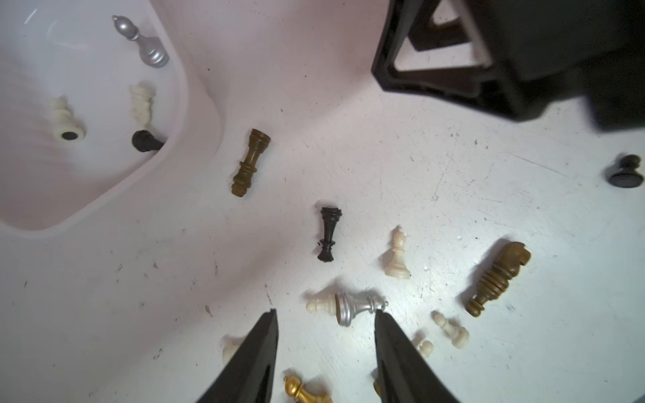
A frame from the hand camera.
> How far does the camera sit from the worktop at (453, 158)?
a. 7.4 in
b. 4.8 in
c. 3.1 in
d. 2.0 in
a. 7.4 in
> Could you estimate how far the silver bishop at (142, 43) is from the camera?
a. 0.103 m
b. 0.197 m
b. 0.197 m
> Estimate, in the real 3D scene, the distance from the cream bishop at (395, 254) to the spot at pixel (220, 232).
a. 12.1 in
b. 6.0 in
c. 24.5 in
b. 6.0 in
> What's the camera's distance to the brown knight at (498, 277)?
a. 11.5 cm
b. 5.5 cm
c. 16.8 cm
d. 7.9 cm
c. 16.8 cm
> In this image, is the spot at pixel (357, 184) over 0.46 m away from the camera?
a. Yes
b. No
b. No
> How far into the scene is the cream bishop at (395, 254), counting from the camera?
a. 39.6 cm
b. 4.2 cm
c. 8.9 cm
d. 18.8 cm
d. 18.8 cm
